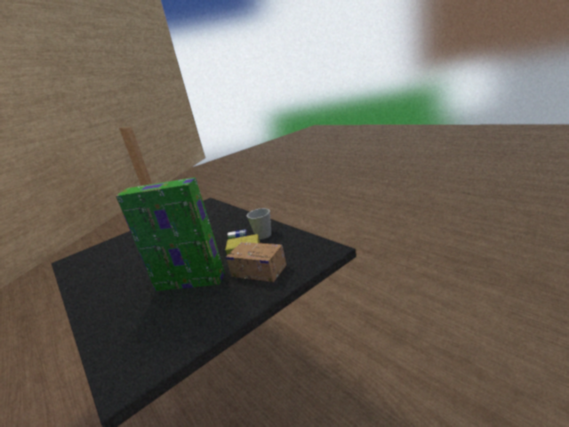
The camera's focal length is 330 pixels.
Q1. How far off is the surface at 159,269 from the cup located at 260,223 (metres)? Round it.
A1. 0.33

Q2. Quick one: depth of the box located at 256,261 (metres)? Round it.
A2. 0.84

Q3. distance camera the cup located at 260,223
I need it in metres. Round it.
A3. 1.04

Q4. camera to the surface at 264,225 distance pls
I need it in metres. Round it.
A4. 1.05

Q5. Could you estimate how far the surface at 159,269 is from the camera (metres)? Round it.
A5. 0.88

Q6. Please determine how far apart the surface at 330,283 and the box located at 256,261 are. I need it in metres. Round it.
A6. 1.18

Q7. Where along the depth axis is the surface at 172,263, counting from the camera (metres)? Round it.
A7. 0.86

